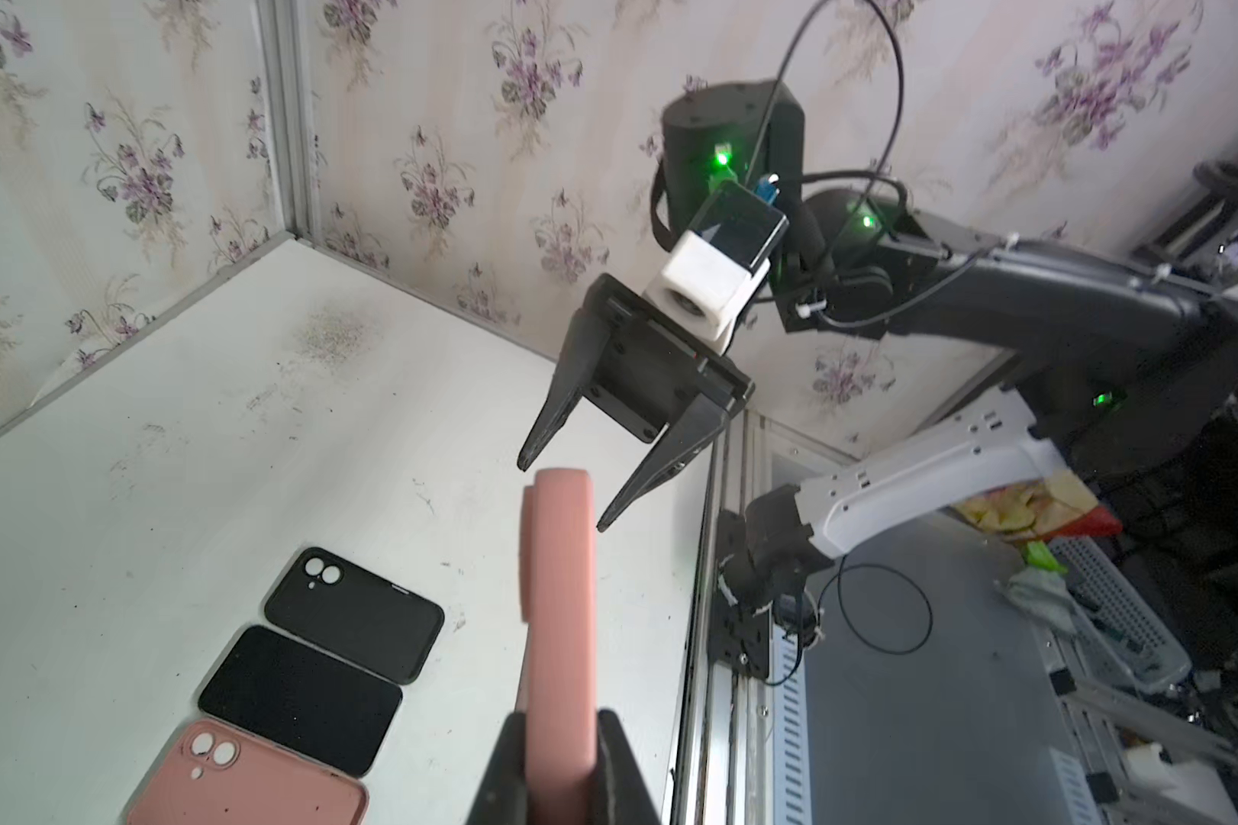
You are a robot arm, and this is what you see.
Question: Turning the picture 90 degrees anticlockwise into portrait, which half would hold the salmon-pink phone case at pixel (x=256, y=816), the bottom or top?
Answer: bottom

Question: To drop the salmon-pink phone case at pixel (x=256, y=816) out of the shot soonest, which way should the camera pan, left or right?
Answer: right

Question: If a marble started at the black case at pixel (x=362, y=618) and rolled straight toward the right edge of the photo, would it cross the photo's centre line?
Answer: yes

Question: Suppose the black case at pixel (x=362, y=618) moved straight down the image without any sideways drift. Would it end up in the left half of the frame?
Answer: yes

